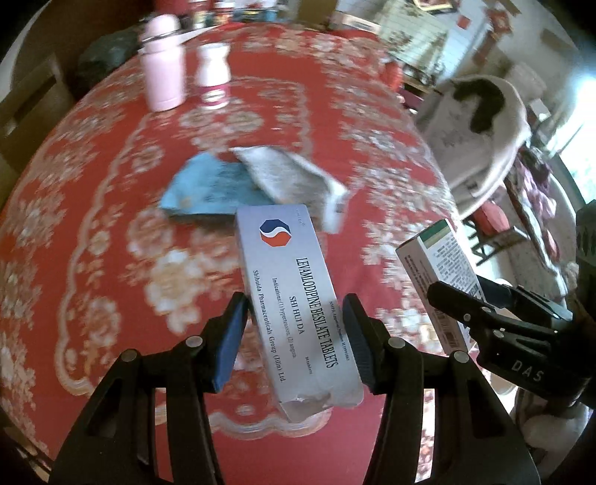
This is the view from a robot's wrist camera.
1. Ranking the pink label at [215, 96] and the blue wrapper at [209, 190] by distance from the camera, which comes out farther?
pink label
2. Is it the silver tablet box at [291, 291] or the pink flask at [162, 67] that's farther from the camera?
pink flask
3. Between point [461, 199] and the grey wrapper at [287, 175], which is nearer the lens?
grey wrapper at [287, 175]
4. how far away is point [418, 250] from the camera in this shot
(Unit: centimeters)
14
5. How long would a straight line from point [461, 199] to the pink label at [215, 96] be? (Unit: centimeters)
87
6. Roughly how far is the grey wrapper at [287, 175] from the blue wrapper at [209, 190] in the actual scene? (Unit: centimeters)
8
